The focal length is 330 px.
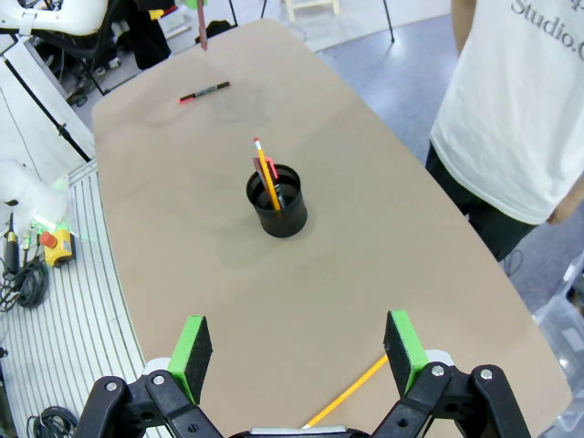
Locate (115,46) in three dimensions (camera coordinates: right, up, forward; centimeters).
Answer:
(-167.5, 172.1, 249.3)

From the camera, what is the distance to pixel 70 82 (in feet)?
8.503

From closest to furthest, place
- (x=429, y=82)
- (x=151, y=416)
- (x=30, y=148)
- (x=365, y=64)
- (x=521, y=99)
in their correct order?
1. (x=151, y=416)
2. (x=521, y=99)
3. (x=30, y=148)
4. (x=429, y=82)
5. (x=365, y=64)

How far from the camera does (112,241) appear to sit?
60.4 centimetres

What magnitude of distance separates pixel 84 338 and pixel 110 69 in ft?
9.247

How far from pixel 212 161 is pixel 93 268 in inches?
16.89

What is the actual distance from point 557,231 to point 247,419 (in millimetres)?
1749

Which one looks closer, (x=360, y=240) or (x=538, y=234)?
(x=360, y=240)

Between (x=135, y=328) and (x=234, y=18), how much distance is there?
250.8cm

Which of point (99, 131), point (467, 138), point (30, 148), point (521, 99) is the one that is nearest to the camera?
point (521, 99)

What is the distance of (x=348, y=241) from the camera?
0.541 metres

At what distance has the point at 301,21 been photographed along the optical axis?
2408 millimetres

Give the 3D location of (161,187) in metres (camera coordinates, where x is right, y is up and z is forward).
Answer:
(-0.269, 0.083, 0.641)

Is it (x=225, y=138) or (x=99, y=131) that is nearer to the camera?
(x=225, y=138)

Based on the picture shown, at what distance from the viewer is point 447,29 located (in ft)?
7.197

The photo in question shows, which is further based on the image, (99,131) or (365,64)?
(365,64)

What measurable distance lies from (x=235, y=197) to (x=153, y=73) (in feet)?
1.757

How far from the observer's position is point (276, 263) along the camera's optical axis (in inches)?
21.31

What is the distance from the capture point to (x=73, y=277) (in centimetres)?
73.6

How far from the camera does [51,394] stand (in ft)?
1.986

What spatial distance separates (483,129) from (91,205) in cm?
98.3

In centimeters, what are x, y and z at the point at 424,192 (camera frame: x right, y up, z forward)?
(23.7, 6.2, 55.9)

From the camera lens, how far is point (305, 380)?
457mm
